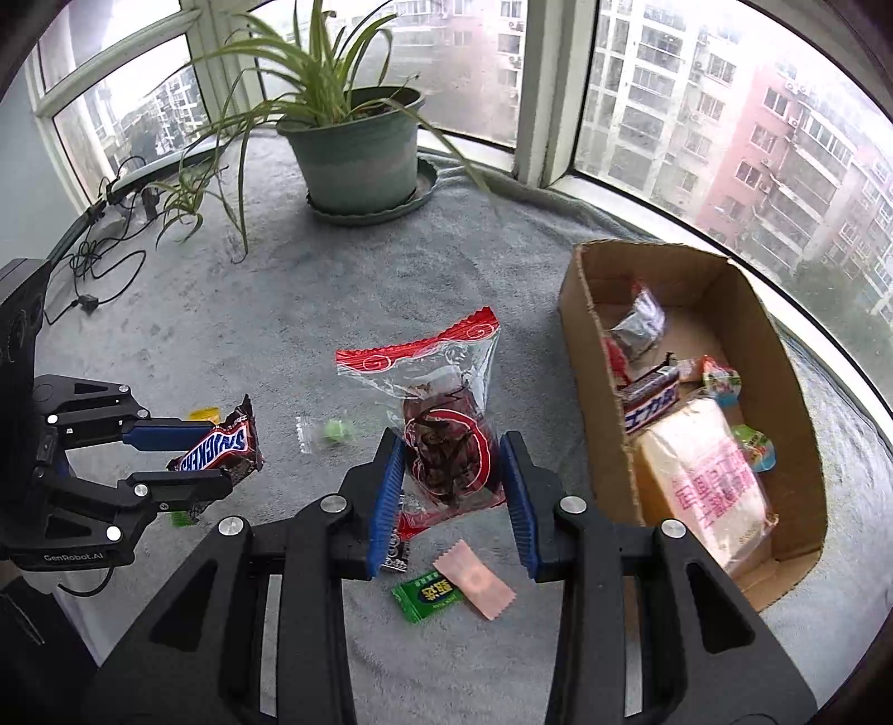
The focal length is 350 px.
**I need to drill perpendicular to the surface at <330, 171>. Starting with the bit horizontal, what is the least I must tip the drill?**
8°

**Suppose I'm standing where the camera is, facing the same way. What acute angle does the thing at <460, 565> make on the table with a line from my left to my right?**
49°

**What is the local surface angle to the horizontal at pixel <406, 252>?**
0°

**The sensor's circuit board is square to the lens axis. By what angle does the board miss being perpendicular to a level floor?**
59°

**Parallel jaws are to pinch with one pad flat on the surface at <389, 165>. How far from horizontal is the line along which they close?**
6°

